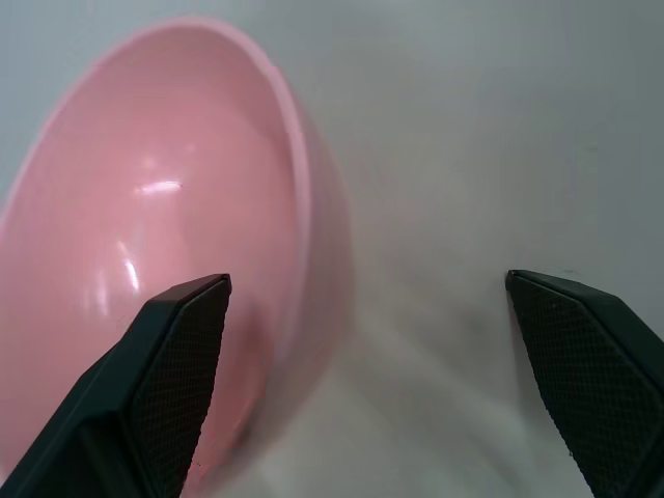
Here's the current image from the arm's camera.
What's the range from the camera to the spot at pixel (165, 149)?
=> 6 inches
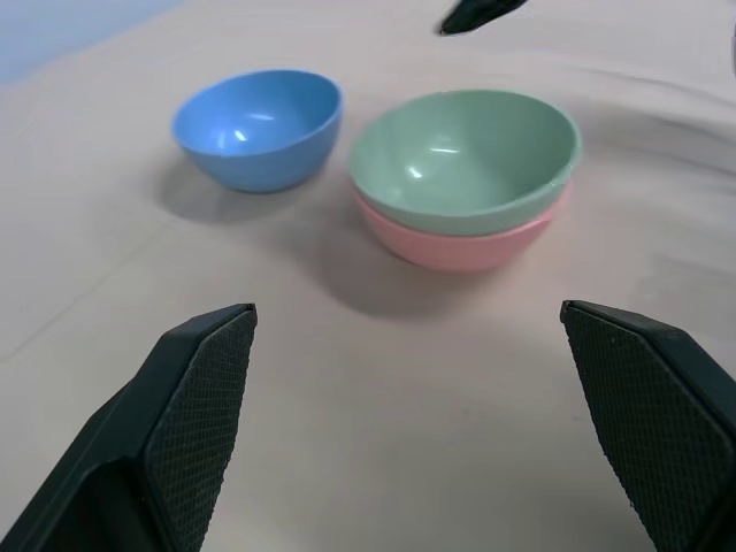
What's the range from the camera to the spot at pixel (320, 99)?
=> 15 inches
